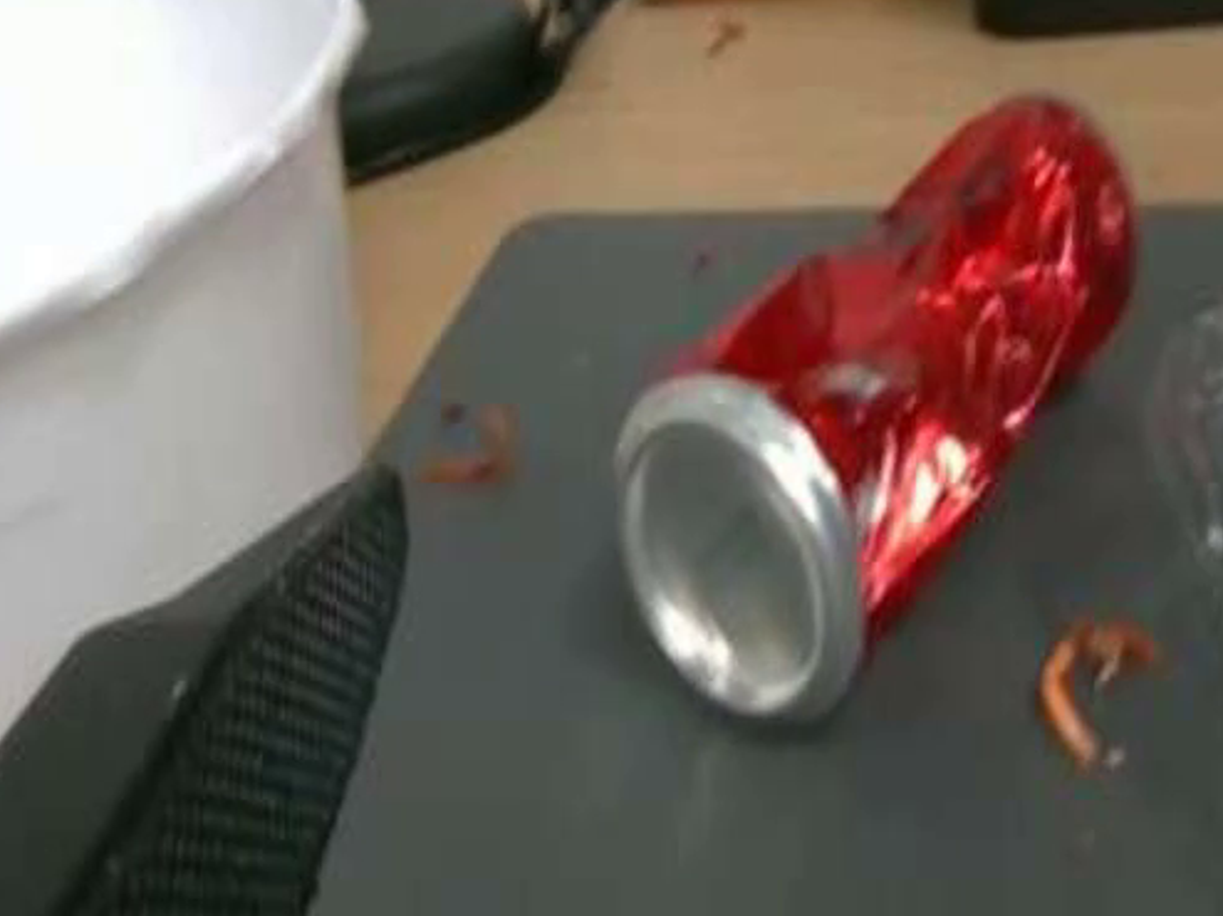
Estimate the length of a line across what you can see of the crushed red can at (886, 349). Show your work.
Real size ≈ 16.3 cm
Opposite edges: (664, 649), (1067, 106)
Size in pixels = sqrt((1067 - 664)^2 + (649 - 106)^2) = 676 px
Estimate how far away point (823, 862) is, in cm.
24.0
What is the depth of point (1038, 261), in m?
0.31
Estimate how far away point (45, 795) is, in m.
0.08
